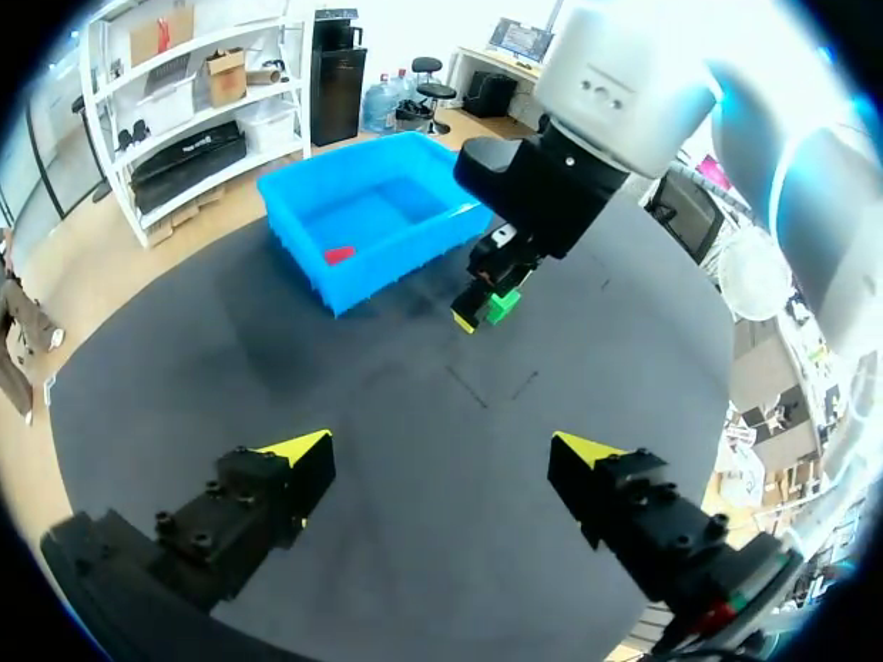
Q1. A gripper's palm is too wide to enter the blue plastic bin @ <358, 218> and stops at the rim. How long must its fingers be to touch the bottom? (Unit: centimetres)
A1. 6.9

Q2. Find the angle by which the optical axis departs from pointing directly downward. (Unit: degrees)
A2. 31

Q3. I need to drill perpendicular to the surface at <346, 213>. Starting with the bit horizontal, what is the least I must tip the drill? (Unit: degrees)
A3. 87

